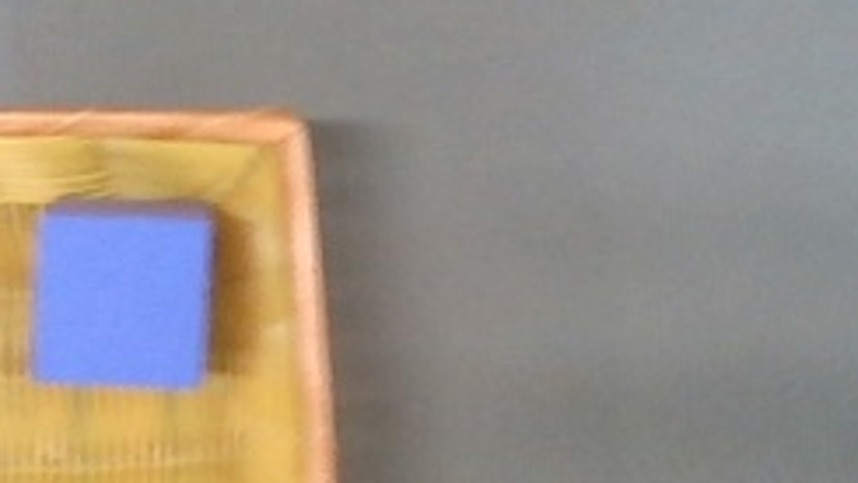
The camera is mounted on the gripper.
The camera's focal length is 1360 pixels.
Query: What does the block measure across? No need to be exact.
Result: 6 cm.
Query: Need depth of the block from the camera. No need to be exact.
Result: 47 cm.
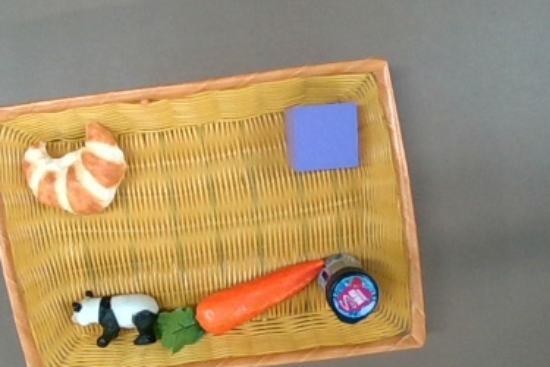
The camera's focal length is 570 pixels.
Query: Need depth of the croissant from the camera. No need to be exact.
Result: 55 cm.
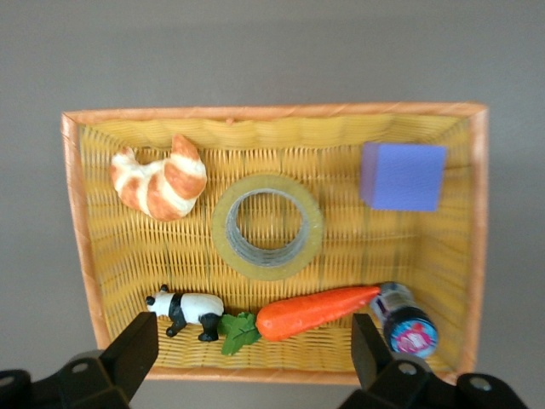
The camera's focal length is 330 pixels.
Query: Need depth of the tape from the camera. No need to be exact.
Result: 35 cm.
